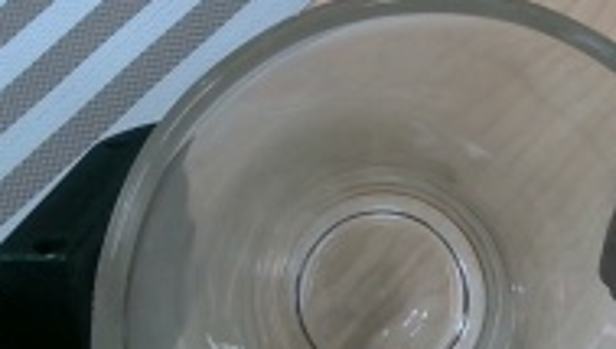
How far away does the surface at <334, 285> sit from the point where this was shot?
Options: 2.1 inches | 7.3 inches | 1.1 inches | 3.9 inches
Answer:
7.3 inches
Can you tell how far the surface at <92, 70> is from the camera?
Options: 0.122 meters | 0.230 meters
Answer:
0.230 meters
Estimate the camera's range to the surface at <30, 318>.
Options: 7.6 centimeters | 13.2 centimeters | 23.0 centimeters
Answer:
7.6 centimeters
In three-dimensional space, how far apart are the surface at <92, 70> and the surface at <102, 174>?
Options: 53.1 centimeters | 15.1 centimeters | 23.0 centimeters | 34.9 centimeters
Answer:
15.1 centimeters
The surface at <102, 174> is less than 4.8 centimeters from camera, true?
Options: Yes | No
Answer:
No
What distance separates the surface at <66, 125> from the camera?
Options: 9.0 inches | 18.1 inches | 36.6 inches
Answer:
9.0 inches
